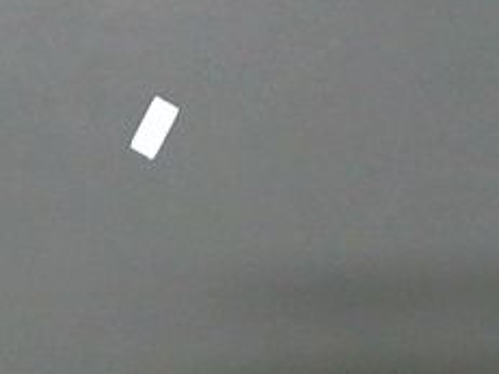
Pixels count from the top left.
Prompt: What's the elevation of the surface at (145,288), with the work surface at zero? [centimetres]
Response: ~0.0 cm.

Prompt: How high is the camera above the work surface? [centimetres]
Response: ~54.6 cm.

